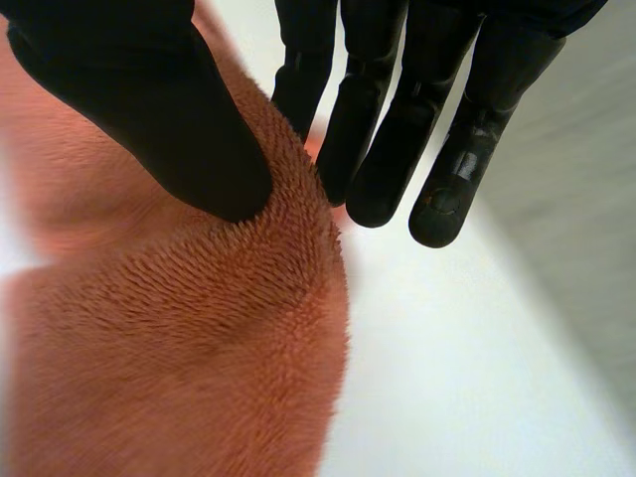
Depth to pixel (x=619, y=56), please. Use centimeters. Roughly 51.1 cm.
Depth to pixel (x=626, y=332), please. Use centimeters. Roughly 54.5 cm.
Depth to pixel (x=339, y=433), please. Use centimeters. Roughly 36.9 cm.
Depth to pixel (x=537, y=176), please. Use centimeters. Roughly 59.2 cm.
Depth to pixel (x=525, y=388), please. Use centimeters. Roughly 52.3 cm.
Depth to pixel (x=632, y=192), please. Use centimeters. Roughly 52.0 cm.
